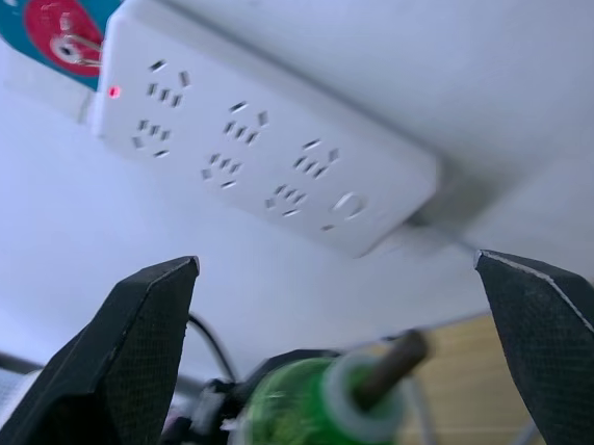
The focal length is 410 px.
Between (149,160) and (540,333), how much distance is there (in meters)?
0.236

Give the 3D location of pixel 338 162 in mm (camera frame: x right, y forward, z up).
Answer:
(24, 233, 34)

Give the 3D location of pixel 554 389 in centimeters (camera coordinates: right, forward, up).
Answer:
(4.7, 7.2, -3.0)

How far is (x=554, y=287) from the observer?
7.3cm

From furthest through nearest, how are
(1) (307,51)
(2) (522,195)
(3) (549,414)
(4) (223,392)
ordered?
(2) (522,195) > (1) (307,51) > (4) (223,392) > (3) (549,414)

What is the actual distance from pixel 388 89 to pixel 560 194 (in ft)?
0.467

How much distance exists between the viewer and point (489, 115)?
0.233m

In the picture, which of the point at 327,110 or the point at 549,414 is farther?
the point at 327,110

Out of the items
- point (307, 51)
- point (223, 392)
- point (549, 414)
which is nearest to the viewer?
point (549, 414)

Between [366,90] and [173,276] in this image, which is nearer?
[173,276]

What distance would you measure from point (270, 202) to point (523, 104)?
15.9cm

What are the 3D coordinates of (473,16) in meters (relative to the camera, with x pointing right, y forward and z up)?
(0.084, 0.190, 0.098)

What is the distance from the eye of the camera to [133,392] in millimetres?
66

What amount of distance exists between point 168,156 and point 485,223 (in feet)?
0.760

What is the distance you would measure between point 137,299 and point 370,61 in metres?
0.192

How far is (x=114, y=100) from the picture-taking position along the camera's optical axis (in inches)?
8.98

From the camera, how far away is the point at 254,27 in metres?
0.215

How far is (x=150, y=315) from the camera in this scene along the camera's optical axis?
0.243ft

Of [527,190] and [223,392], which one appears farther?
[527,190]

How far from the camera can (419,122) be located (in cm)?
24.3

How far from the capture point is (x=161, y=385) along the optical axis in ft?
0.260

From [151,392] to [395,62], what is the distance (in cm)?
20.2

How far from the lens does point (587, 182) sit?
0.835 ft
